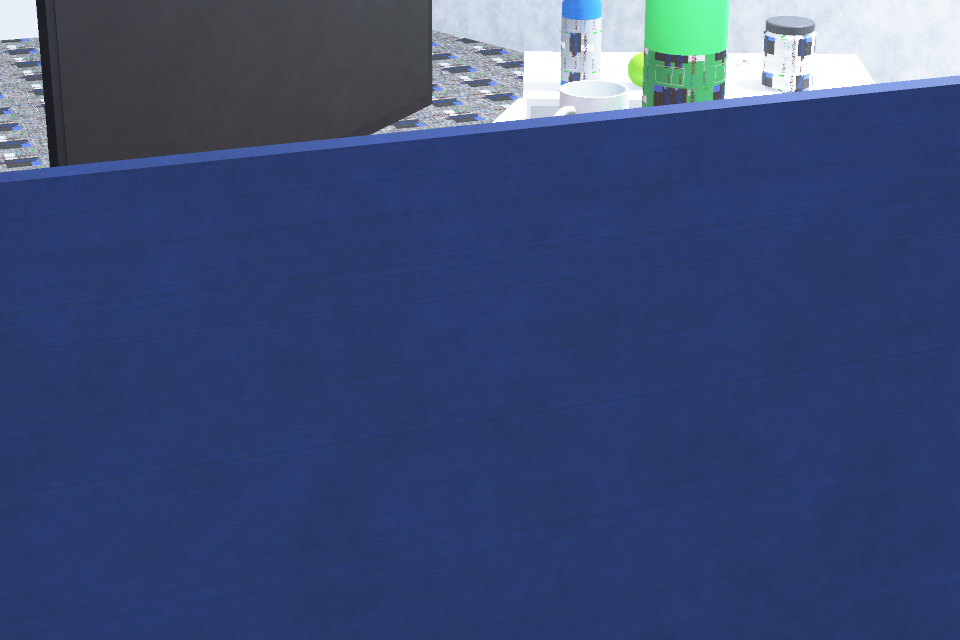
<question>is the spot at pixel (389,114) further away than 4 meters from cam
Reply YES or NO.</question>
<answer>NO</answer>
<question>Less than 2.5 meters between the lens and the spot at pixel (40,127)? Reply YES or NO.</question>
<answer>NO</answer>
<question>what depth is the spot at pixel (171,67) at</question>
<answer>about 1.44 meters</answer>
<question>What's the z-distance of the spot at pixel (208,109) from the camera?</question>
<answer>about 1.49 meters</answer>
